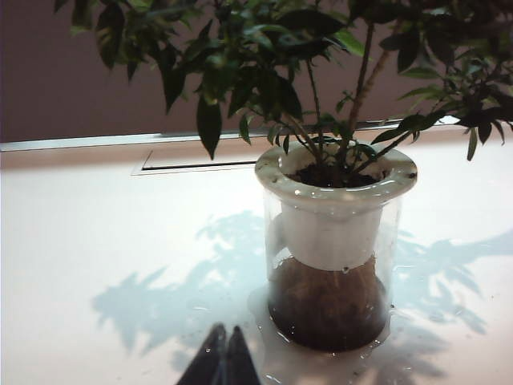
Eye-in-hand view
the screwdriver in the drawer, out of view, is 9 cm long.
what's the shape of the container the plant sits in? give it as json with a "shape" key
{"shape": "cylindrical"}
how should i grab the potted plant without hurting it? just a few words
grip the pot, avoid the leaves
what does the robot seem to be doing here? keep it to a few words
approaching the potted plant
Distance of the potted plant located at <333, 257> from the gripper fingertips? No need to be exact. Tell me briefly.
About 166 mm from the potted plant located at <333, 257>.
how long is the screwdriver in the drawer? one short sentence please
the screwdriver is 9 cm long.
